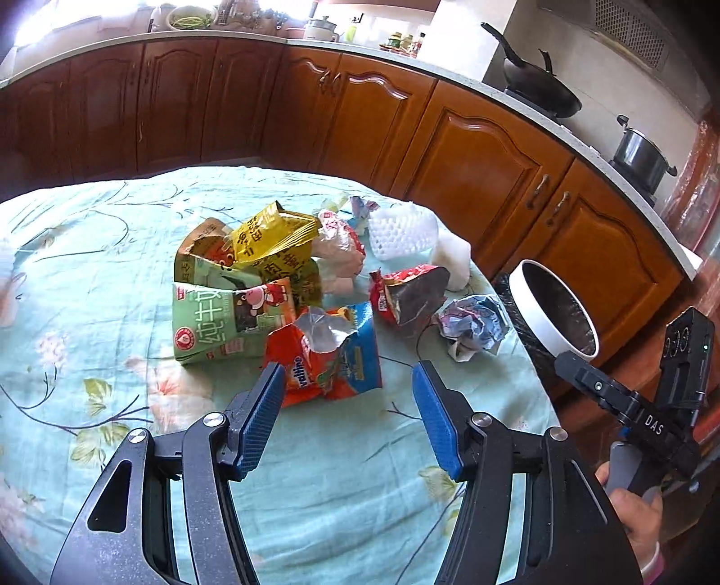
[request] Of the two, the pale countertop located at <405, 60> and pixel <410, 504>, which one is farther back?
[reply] The pale countertop located at <405, 60> is more distant.
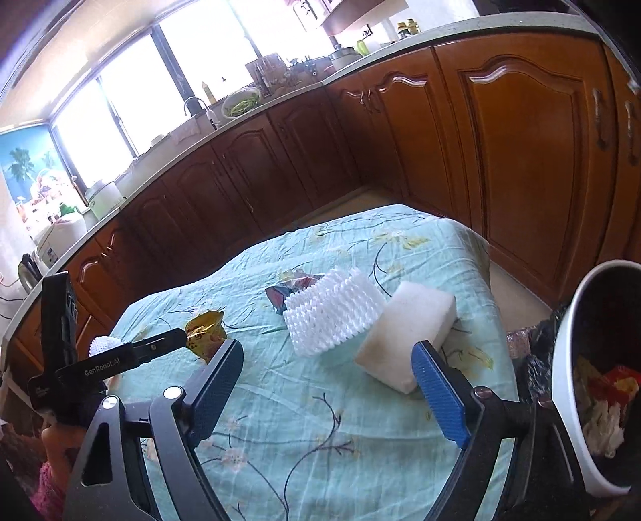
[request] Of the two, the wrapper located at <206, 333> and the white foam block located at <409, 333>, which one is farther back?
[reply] The wrapper is more distant.
